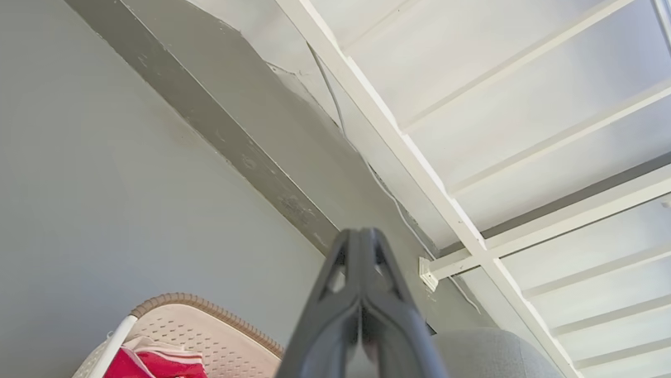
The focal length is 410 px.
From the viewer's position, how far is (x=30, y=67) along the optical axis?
0.544 meters

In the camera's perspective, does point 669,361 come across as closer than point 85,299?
No

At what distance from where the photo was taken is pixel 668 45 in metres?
0.713

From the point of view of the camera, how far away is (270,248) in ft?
2.459

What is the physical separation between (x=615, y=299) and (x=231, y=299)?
100.3cm

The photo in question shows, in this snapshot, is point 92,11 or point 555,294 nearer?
point 92,11

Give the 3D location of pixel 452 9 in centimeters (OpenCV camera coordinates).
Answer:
(25.2, -38.7, 88.8)

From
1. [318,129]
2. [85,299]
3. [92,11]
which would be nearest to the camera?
[85,299]

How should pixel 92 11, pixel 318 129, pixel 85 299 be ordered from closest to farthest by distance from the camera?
1. pixel 85 299
2. pixel 92 11
3. pixel 318 129

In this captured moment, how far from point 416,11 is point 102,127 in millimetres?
668

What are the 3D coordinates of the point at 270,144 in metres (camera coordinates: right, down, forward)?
(-0.123, -0.084, 0.773)

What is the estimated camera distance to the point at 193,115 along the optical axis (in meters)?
0.720

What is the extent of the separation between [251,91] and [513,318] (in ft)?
3.572

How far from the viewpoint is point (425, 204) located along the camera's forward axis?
112.2 centimetres

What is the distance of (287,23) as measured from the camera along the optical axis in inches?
34.73

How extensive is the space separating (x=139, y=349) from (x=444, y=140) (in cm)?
84.2

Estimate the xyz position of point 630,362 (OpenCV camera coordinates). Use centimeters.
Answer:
(87.4, 51.3, 112.1)

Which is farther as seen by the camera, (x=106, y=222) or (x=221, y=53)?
(x=221, y=53)

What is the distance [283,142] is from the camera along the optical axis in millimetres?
811

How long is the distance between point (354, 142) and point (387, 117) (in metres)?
0.266

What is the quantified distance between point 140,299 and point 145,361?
4.07 inches

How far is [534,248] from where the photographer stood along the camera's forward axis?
114.9 cm

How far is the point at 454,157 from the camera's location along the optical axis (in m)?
1.048
